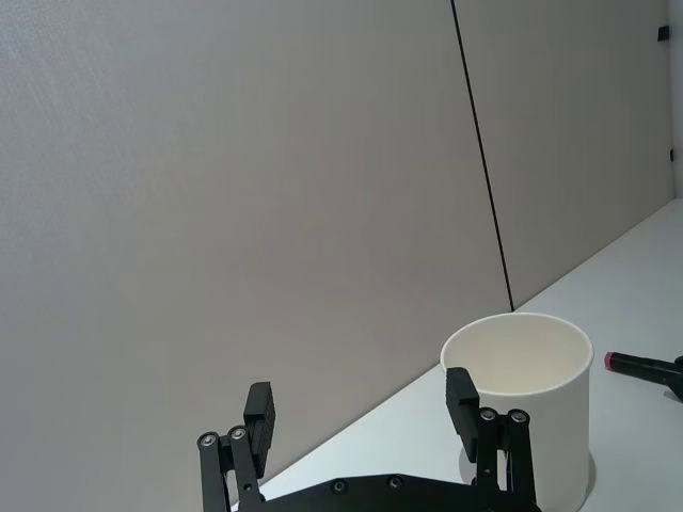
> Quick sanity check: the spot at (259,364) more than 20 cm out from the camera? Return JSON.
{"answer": true}
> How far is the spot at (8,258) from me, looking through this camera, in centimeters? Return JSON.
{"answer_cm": 25.2}
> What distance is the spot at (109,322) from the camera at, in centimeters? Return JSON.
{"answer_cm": 28.4}
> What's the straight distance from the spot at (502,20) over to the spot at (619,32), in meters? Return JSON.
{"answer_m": 0.234}
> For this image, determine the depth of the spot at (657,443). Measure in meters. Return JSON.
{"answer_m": 0.292}
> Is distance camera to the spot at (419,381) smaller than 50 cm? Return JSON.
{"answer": true}
